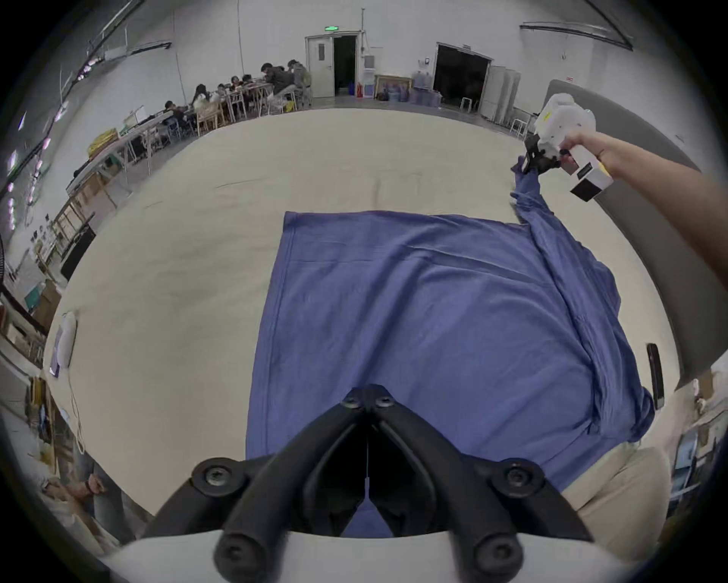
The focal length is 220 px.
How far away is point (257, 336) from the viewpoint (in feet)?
0.627

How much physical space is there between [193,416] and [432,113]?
5.645 m

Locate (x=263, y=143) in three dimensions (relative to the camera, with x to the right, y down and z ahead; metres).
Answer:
(-0.313, -0.461, 0.520)

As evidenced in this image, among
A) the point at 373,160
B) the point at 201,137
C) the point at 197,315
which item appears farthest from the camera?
the point at 201,137

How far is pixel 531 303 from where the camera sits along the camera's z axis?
208 mm

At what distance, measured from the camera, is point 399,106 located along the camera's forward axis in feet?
12.298

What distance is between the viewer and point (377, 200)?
319 mm

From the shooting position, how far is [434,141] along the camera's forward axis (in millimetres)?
537

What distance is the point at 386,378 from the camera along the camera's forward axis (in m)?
0.172

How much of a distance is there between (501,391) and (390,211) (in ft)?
0.860

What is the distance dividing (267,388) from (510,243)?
351 millimetres

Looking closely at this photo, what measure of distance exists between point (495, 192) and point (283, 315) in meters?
0.457

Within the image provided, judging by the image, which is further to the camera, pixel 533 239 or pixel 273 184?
pixel 273 184

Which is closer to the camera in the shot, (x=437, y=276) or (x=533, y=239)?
(x=437, y=276)

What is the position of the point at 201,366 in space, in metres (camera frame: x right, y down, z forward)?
(-0.163, 0.075, 0.169)

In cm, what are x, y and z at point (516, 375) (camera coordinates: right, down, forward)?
(14.8, 8.2, 16.6)

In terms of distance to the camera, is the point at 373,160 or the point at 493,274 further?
the point at 373,160

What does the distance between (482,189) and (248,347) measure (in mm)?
478

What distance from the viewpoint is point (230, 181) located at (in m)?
0.377

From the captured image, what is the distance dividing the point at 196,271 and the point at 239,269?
0.075 metres

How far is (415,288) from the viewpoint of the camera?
0.733 ft

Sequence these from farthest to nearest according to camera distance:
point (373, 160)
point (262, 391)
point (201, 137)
point (201, 137)
point (373, 160)
point (262, 391)

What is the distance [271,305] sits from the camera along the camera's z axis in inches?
8.24
